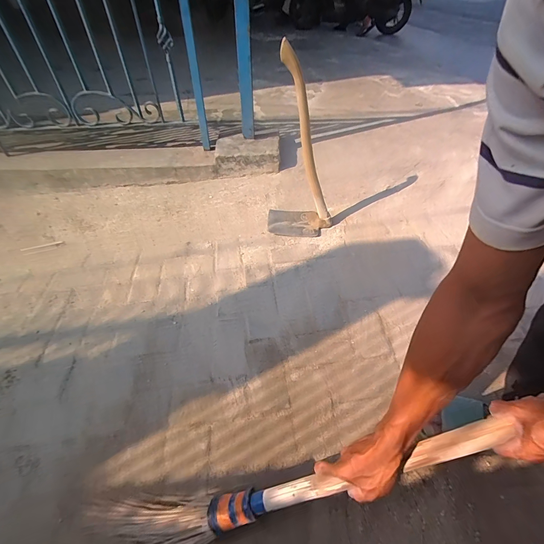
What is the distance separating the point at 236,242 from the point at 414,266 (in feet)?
2.293

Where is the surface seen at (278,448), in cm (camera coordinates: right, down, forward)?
(1.7, 42.1, 69.3)

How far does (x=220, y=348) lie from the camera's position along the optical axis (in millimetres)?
894

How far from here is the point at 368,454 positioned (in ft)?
1.408

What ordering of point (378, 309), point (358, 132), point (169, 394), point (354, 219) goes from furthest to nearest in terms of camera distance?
point (358, 132) > point (354, 219) > point (378, 309) > point (169, 394)

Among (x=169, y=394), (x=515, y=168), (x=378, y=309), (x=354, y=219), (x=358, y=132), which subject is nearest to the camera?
(x=515, y=168)

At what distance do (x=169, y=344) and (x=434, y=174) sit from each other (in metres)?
1.442

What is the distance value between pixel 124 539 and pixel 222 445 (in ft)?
0.796

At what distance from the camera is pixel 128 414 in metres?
0.744

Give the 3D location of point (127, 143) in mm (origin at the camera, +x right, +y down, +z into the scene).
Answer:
(-778, -695, 1568)

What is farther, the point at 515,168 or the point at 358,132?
the point at 358,132

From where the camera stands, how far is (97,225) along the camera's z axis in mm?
1321

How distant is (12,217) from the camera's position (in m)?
1.348

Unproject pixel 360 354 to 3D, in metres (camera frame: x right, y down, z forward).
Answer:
(0.255, 0.238, 0.837)

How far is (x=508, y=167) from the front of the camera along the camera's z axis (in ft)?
0.744

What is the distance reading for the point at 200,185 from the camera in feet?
4.699

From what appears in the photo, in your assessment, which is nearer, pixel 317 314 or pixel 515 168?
pixel 515 168

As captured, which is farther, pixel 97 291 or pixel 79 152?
pixel 79 152

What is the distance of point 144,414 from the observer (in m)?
0.741

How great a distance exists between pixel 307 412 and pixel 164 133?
1.587 metres

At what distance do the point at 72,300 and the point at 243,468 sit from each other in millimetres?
813

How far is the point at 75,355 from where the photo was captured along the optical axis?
881mm

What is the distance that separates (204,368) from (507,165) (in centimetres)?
80.9
